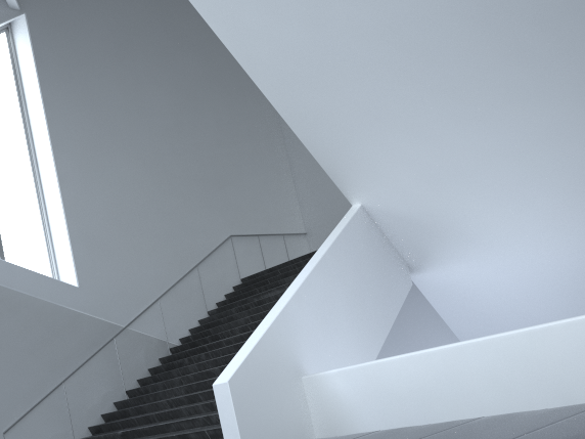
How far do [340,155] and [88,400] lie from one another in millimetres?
7007

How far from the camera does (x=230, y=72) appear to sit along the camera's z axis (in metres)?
24.4

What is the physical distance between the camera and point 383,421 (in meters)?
11.1

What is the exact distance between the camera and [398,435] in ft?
22.9

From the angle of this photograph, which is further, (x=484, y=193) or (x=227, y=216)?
(x=227, y=216)

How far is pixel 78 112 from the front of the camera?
19303 mm

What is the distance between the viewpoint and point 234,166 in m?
23.3

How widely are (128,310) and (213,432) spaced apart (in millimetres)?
6703

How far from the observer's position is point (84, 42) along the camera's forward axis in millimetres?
20057

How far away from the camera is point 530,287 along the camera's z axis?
15.9m

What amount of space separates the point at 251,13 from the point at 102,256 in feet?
26.2

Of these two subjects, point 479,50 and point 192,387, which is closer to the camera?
point 479,50

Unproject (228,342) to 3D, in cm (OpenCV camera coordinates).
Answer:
(-122, 233, 1724)

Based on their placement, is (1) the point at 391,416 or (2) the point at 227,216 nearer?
(1) the point at 391,416

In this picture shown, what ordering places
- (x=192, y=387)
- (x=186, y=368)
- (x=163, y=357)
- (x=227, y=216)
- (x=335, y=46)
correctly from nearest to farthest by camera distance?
(x=335, y=46) < (x=192, y=387) < (x=186, y=368) < (x=163, y=357) < (x=227, y=216)

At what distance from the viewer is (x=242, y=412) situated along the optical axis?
10.6 meters

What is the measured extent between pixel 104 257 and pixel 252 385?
857 cm

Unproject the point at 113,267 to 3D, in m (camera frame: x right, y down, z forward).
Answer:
(-3.74, 1.00, 18.86)

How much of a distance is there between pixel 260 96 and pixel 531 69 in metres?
15.0

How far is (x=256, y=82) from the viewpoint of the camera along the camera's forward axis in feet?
45.7

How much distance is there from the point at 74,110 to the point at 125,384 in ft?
19.2

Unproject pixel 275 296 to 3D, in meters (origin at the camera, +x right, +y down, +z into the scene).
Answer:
(-0.34, 1.55, 18.32)

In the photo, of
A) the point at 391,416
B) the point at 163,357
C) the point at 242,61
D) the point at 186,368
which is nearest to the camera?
the point at 391,416
